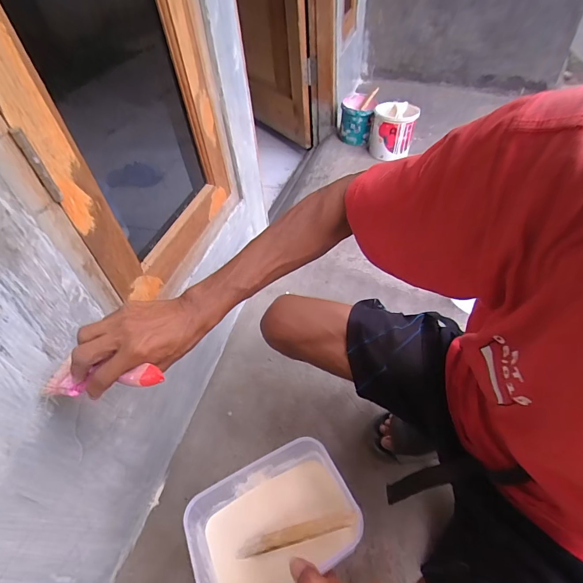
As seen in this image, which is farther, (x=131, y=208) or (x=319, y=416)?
(x=131, y=208)

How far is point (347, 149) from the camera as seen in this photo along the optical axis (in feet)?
5.295

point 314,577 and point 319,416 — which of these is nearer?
point 314,577

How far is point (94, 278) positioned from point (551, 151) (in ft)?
1.646

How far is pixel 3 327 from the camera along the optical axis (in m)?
0.358

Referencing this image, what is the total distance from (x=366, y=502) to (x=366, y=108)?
4.910ft

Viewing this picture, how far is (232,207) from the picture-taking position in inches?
33.65

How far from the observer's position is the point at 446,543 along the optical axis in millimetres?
428

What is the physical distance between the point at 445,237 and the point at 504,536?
1.256ft

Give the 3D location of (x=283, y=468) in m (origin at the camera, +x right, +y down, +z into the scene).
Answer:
(-0.011, 0.251, 0.502)

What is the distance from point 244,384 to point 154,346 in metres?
0.508

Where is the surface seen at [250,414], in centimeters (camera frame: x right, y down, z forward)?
(-9.3, 28.0, 80.0)

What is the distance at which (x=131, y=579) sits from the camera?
608mm

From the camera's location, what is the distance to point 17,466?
392 mm

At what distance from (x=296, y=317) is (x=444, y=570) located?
388 millimetres

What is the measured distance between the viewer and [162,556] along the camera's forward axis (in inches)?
24.70

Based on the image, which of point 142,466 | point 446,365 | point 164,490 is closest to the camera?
point 446,365

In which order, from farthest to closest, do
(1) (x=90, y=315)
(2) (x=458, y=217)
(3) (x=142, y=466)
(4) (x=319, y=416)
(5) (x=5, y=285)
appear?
(4) (x=319, y=416) > (3) (x=142, y=466) > (1) (x=90, y=315) > (5) (x=5, y=285) > (2) (x=458, y=217)

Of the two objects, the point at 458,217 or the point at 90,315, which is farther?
the point at 90,315

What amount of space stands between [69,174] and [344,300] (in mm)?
764

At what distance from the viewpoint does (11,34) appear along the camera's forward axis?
33.6 cm

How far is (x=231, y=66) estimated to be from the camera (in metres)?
0.725

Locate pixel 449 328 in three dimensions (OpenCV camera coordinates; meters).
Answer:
(0.267, 0.063, 0.596)
